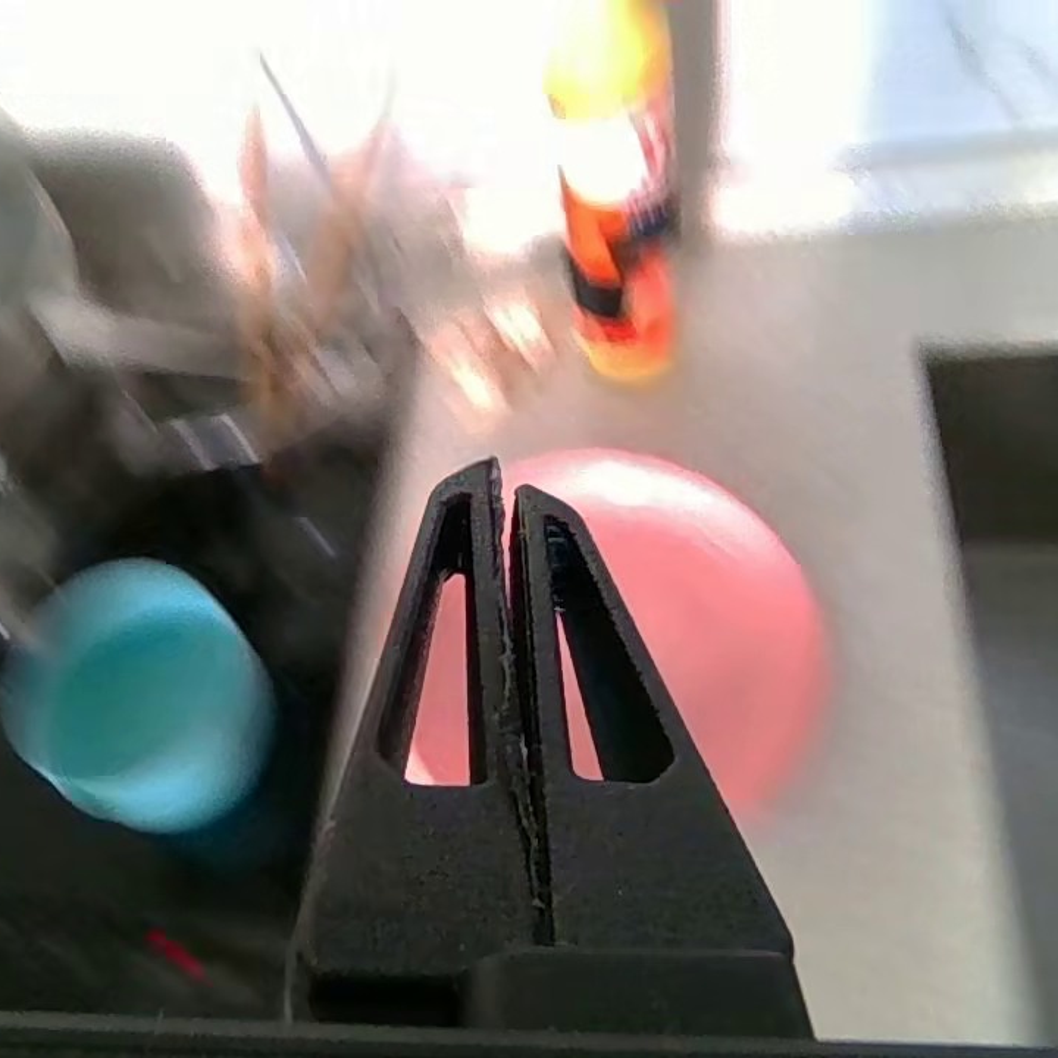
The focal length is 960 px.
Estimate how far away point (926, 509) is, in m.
0.459
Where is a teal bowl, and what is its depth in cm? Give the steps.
Location: (137, 695)
Edge pixels: (64, 794), (224, 610)
Apparent size = sqrt((224 - 64)^2 + (794 - 610)^2) = 244 px
Real size ≈ 11.4 cm
Distance = focal length * real size / apparent size = 960 * 11.4 / 244 = 44.9 cm
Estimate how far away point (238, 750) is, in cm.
46.8
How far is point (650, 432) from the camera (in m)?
0.517
